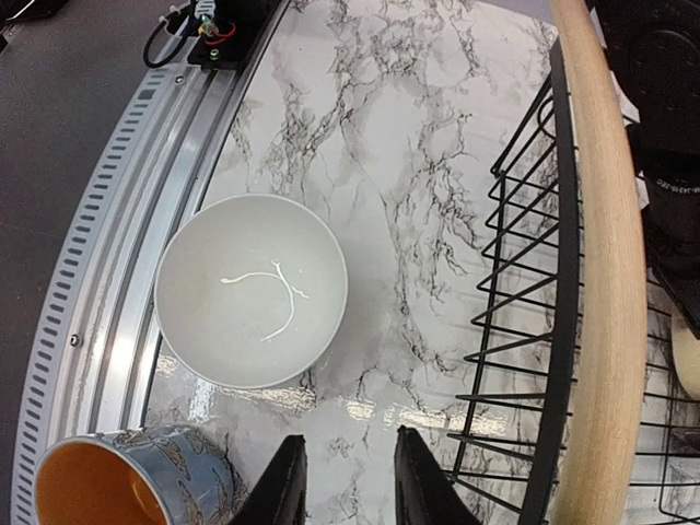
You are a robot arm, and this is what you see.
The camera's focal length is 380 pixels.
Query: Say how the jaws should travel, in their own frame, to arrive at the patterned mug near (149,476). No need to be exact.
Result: 9 centimeters to the left / 6 centimeters down / 2 centimeters forward
